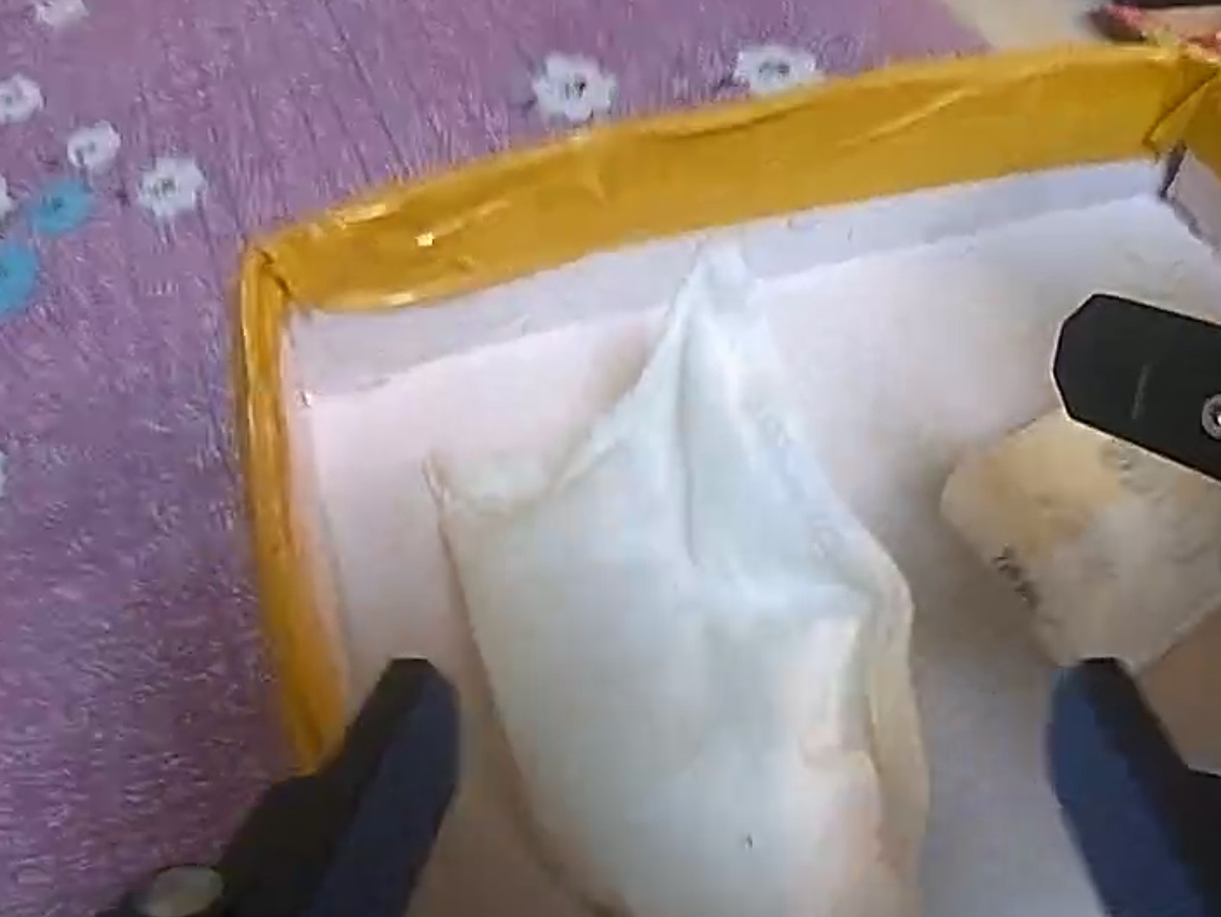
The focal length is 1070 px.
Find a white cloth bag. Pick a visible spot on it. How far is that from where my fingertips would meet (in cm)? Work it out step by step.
Where the fingertips would meet: pixel (753, 671), depth ≈ 13.1 cm
White cloth bag: pixel (723, 661), depth ≈ 14.7 cm
Forward = object depth - fingertip depth = 14.7 - 13.1 = 1.6 cm
Right of the fingertips ≈ -0.4 cm
Down from the fingertips ≈ 0.3 cm
Total distance = √(forward² + right² + down²) = √(1.6² + (-0.4)² + 0.3²) = 1.7 cm
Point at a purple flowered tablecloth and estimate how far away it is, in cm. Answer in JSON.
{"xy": [101, 198], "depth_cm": 22.2}
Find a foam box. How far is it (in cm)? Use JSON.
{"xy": [687, 163], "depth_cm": 20.1}
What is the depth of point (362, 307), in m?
0.184
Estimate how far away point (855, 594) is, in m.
0.156
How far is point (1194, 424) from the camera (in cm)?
13.2
